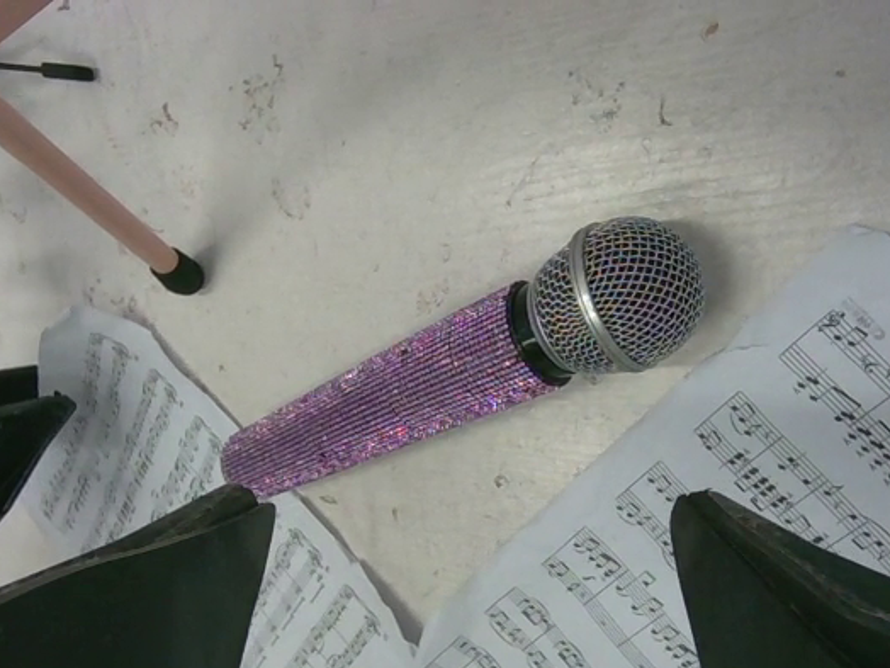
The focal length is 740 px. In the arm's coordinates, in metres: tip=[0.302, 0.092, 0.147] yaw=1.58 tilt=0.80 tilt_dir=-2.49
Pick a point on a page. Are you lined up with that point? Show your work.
Page: at (870, 424)
Spot straight below the gripper: (675, 373)
Offset right in the image ≈ 0.064 m
Offset up in the image ≈ -0.009 m
Image right, in the arm's axes = (cos(yaw), sin(yaw)) = (cos(1.58), sin(1.58)) = (-0.009, 1.000)
Image up, in the arm's axes = (-sin(yaw), cos(yaw)) = (-1.000, -0.009)
Move = offset right * image right + offset up * image up = 0.064 * (-0.009, 1.000) + (-0.009) * (-1.000, -0.009) = (0.008, 0.064) m
Target = tip + move = (0.302, 0.092) + (0.008, 0.064) = (0.310, 0.156) m
Length of the move = sqrt(0.008^2 + 0.064^2) = 0.064 m
Lined up (within 0.02 m)? 0.064 >= 0.02, so no
